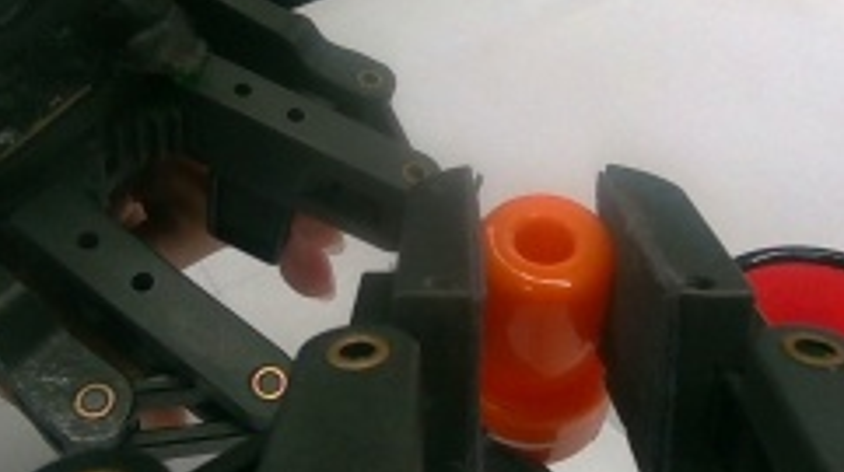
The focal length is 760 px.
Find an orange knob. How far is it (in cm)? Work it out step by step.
Pixel: (548, 246)
Edges: (548, 197), (548, 459)
Size in the image = 459 - 197 = 262 px
Actual size: about 3.4 cm
Depth = focal length * actual size / size in the image = 760 * 3.4 / 262 = 9.9 cm
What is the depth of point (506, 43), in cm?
40.8
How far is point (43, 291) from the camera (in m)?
0.111
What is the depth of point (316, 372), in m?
0.062
